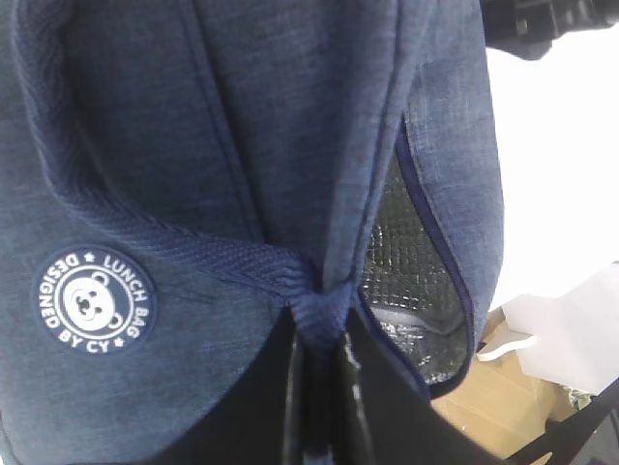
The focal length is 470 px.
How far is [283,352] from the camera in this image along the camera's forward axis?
101mm

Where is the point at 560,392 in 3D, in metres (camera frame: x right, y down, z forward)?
(0.855, 0.601, 1.637)

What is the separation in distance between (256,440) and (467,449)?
0.030 metres

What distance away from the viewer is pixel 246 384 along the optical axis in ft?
0.280

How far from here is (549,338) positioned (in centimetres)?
138.3

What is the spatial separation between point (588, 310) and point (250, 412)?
1.376m

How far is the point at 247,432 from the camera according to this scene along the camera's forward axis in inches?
2.85

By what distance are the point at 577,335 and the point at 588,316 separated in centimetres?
8.5

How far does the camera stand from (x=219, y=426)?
7.4 centimetres

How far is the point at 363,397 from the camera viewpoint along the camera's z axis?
86 mm

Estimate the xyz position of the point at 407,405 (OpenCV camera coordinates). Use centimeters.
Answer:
(1.7, 3.2, 8.1)

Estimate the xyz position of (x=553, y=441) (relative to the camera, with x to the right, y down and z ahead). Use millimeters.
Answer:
(238, 219, 468)

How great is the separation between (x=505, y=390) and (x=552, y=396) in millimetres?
240

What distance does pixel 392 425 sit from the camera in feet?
0.245

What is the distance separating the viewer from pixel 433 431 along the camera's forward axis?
0.073 m

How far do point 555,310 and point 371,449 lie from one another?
1428mm

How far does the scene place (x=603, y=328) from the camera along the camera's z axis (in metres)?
1.221
